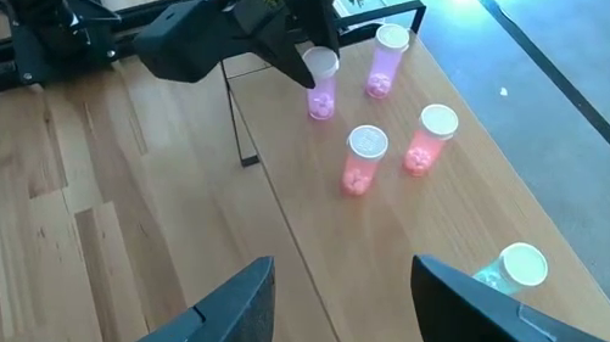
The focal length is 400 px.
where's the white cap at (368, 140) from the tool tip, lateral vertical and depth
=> Go 2.7 centimeters to the right, 0.2 centimeters up and 17.0 centimeters forward.
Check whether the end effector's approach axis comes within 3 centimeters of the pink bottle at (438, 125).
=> no
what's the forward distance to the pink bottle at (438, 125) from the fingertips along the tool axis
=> 18.3 centimeters along the approach axis.
